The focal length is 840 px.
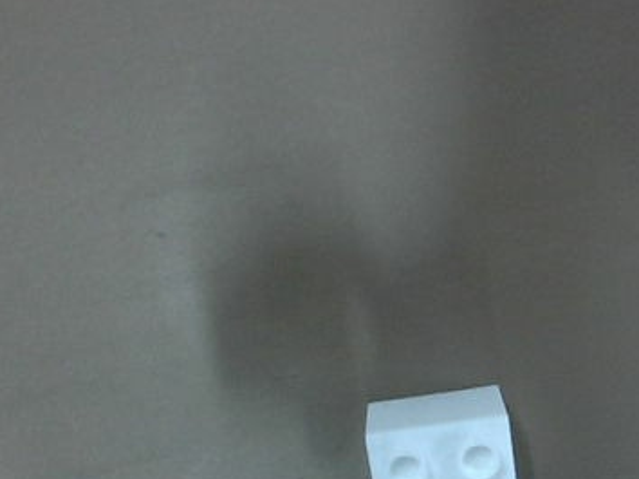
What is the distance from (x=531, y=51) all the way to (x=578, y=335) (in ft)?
0.213

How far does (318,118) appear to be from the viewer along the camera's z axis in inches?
7.30

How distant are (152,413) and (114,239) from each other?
0.137 ft

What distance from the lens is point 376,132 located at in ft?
0.606

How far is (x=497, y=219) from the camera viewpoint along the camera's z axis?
18.6 centimetres

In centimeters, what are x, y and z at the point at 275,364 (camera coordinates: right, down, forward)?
(-1.0, 2.9, 19.7)

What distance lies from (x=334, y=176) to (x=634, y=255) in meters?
0.070

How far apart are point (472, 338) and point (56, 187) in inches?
3.87

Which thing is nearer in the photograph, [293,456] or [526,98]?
[526,98]

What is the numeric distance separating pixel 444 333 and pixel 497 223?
2.8cm

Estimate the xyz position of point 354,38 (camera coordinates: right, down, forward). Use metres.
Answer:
(0.008, -0.042, 0.182)

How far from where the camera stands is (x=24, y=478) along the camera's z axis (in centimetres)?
20.7

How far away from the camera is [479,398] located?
0.189 m

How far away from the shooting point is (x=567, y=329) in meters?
0.189

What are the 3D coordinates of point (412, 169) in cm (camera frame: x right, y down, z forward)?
(2.1, -1.6, 18.5)

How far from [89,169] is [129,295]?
2.9cm

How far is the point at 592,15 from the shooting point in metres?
0.176

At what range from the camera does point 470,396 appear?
191 mm

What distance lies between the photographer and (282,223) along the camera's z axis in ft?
0.624
